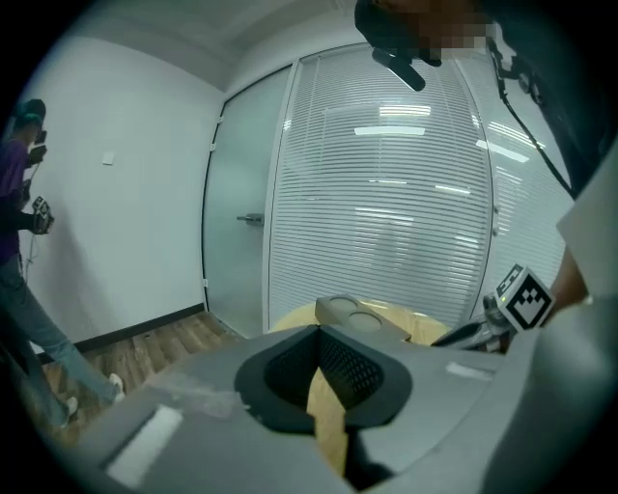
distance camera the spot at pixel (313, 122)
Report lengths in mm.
approx. 658 mm
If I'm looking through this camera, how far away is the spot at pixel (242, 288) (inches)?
approx. 39.3 in
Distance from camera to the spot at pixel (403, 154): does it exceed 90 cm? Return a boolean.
false
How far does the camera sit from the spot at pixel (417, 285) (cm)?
approx. 53.7 cm
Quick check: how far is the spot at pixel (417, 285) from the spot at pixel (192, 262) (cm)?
approx. 173.0 cm
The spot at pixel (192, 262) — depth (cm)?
approx. 117.5 cm
